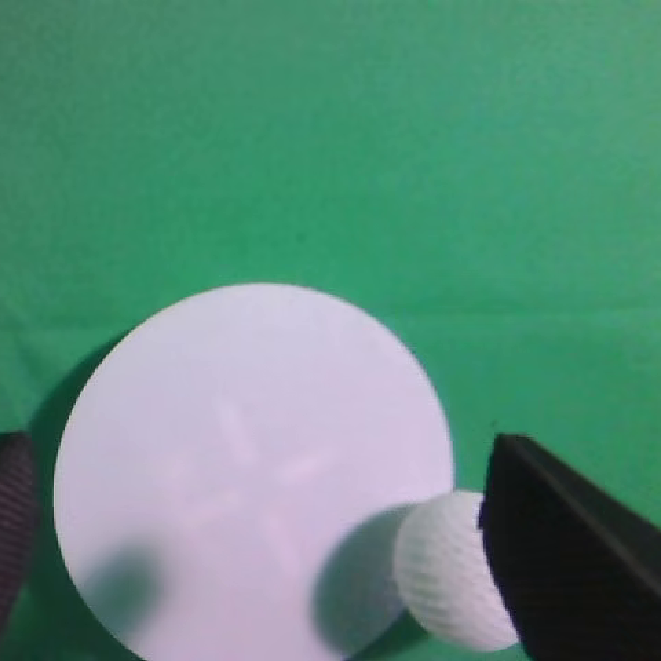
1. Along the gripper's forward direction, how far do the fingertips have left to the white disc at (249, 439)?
approximately 7.3 cm
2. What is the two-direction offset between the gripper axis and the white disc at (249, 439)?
0.3 cm to the left; 3.6 cm down
